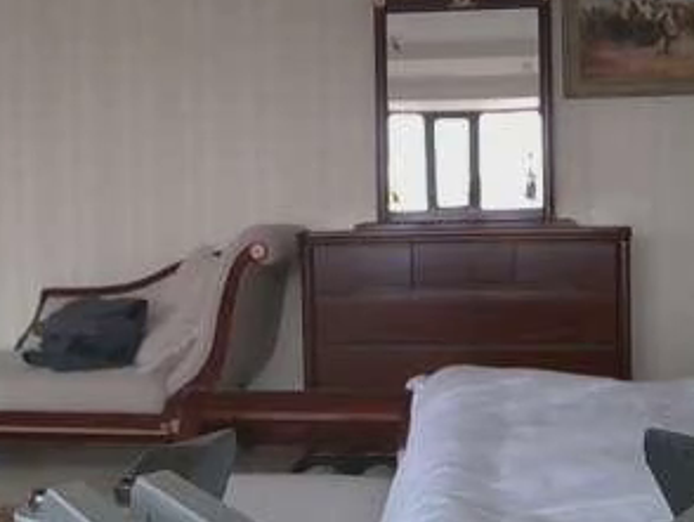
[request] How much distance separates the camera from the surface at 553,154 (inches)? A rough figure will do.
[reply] Somewhere near 143 in.
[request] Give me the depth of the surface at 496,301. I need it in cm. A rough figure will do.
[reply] It's about 322 cm away.
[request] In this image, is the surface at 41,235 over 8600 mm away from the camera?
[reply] no
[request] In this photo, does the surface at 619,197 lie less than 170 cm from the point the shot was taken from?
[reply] no
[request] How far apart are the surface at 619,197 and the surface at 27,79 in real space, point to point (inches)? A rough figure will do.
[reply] ~98 in
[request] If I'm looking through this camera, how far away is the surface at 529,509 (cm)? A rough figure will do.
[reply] 98 cm from the camera.
